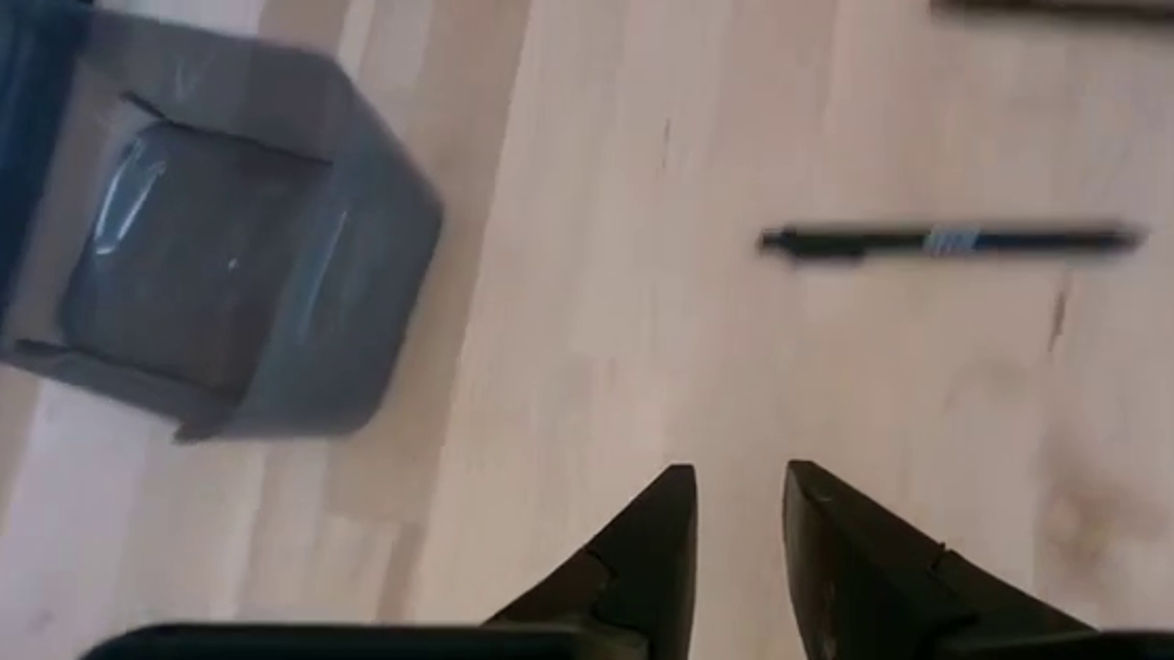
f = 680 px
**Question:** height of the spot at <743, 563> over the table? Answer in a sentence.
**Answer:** It's 0.0 centimeters up.

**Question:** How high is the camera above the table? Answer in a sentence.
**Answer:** It's 27.3 centimeters up.

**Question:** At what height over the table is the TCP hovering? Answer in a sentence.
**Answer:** The tips are 16.2 centimeters up.

